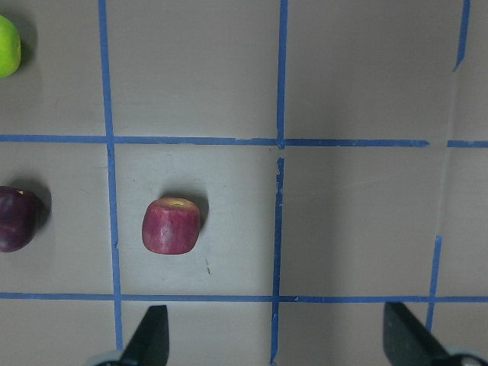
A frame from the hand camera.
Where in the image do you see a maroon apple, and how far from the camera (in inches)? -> (15, 219), 18.4 inches
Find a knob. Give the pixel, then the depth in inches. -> I don't see any knob in this image.
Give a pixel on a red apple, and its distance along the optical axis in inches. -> (172, 226), 17.8 inches
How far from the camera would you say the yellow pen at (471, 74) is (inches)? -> This photo doesn't show any yellow pen.
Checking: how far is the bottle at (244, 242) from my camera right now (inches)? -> I can't answer that: there isn't a bottle in the photo.
